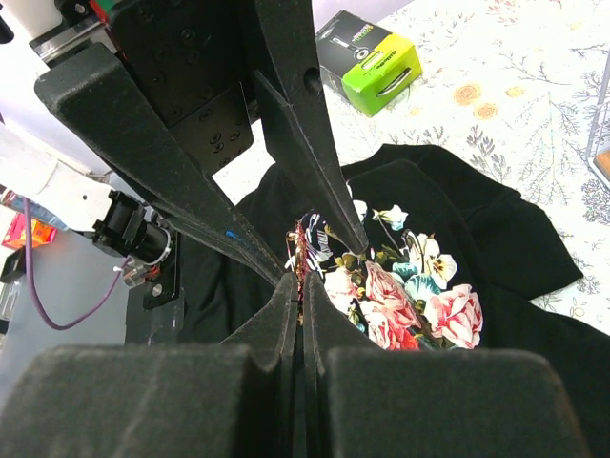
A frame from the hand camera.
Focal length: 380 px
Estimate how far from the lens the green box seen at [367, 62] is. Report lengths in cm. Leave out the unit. 51.3
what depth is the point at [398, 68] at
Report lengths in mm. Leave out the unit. 498
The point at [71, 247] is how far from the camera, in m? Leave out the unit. 0.801
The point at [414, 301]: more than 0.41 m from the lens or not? no
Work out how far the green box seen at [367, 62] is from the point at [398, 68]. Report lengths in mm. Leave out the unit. 45
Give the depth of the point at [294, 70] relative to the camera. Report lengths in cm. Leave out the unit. 12.9
